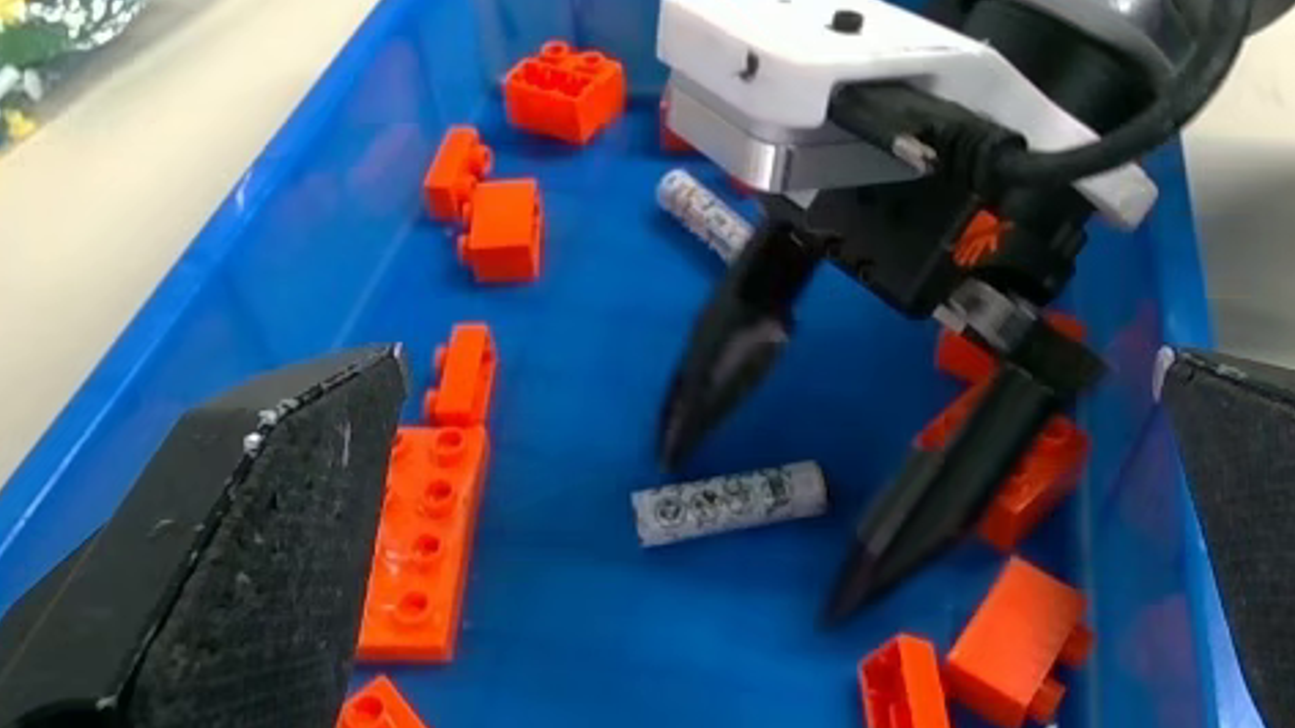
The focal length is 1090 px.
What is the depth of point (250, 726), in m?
0.068
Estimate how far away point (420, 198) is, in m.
0.352
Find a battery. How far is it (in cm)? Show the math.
Position in the image: (691, 510)
Opposite edges: (637, 520), (826, 486)
Size in the image = √((826 - 637)² + (520 - 486)²) = 192 px
Actual size ≈ 4.5 cm
Depth = focal length × actual size / size in the image = 1090 × 4.5 / 192 = 25.5 cm
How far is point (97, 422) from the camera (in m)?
0.221
